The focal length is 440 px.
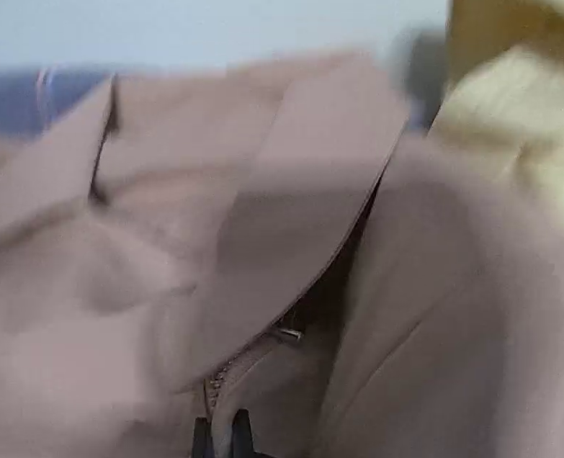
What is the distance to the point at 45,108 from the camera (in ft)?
0.935

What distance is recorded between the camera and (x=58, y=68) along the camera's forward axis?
0.909ft

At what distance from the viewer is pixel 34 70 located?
28.6cm

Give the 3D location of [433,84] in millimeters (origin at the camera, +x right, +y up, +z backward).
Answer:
(72, 70, -195)

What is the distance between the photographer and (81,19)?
0.801 feet

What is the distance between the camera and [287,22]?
205mm

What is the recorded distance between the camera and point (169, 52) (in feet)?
0.790

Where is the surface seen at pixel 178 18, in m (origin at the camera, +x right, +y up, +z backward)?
(-0.052, 0.119, -0.224)

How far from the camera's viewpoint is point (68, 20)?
0.816 ft

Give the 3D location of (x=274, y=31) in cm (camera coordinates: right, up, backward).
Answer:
(0.0, 10.0, -21.0)

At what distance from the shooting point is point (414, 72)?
19.5cm

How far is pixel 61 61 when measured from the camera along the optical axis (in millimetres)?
272
